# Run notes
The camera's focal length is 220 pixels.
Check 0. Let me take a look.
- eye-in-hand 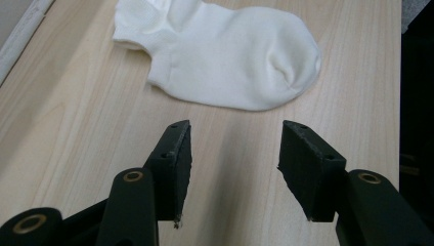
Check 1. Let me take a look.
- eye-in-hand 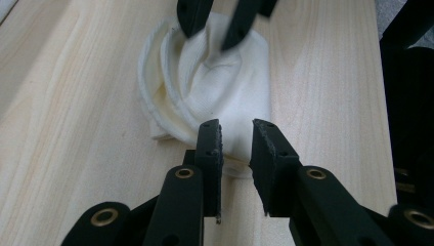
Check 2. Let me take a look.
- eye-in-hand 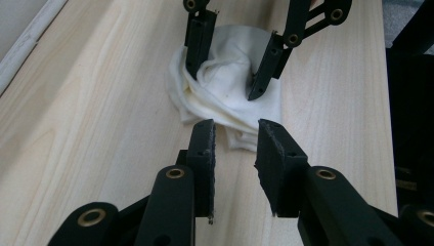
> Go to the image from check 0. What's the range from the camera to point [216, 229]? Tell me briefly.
The camera is 13.6 cm from point [216, 229].
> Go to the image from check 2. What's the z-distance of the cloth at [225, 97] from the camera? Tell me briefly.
13.6 cm, roughly.
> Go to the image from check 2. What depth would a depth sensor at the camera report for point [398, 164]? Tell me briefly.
Close to 26.4 cm.
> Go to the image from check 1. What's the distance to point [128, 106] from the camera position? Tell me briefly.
Point [128, 106] sits about 14.3 cm away.
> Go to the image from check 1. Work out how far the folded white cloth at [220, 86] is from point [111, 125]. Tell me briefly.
roughly 7.3 cm
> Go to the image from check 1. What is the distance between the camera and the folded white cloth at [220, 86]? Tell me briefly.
Looks like 12.4 cm.
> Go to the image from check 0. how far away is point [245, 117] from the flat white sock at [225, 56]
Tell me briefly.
About 4.9 cm, straight-line.
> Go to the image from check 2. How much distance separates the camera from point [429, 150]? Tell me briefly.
It's 23.9 cm away.
